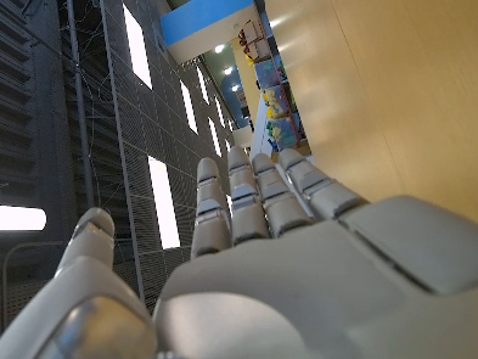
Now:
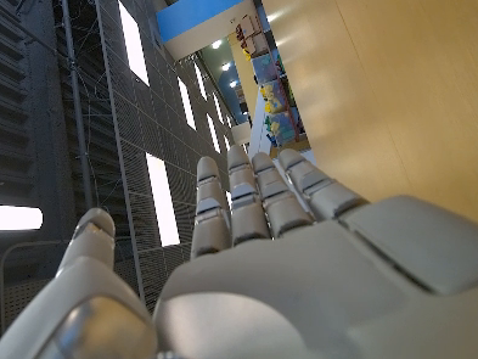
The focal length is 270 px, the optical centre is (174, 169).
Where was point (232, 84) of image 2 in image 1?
[234, 88]
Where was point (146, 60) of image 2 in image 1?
[149, 63]
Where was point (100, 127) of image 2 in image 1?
[103, 129]
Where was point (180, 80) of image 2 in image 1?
[182, 84]
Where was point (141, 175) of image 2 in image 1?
[143, 178]
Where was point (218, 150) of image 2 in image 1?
[219, 153]
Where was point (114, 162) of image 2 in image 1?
[117, 164]
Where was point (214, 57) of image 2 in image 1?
[217, 61]
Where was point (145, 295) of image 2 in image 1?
[145, 296]
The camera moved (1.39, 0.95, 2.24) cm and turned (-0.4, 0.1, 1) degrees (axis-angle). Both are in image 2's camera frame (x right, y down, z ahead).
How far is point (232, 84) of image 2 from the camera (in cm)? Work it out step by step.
Same point in image 1: (234, 88)
Lens distortion: small, but non-square pixels can throw off triangulation
Depth by eye ≈ 476.4 cm
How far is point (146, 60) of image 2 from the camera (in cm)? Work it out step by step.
Same point in image 1: (149, 63)
Lens distortion: small, but non-square pixels can throw off triangulation
Depth by eye ≈ 383.7 cm
